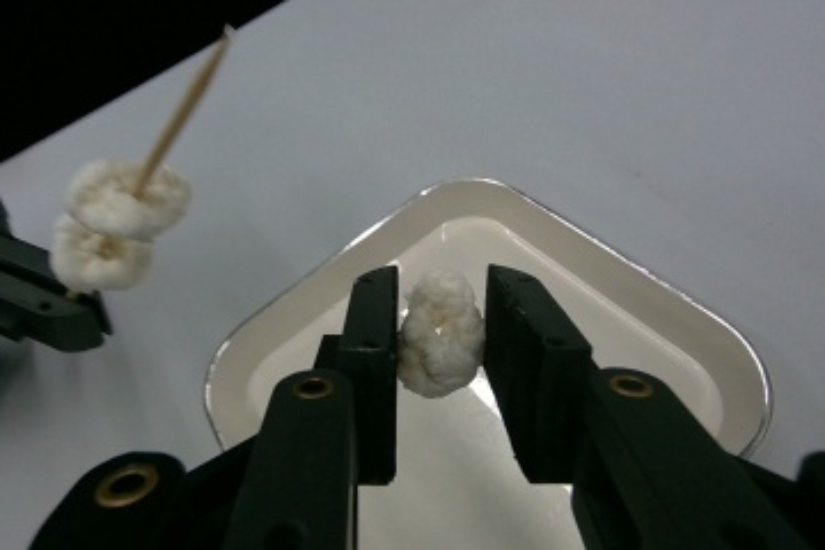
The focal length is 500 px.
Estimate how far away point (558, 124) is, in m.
0.25
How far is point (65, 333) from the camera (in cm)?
14.8
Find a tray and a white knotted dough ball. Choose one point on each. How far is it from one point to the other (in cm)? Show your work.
Tray: at (459, 503), depth ≈ 15.5 cm
White knotted dough ball: at (443, 328), depth ≈ 8.7 cm
Difference in the image plane ≈ 6.3 cm
Depth difference = 15.5 − 8.7 = 6.8 cm
Straight-line distance = √(difference in the image plane² + depth difference²) = √(6.3² + 6.8²) = 9.3 cm
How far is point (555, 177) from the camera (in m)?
0.23
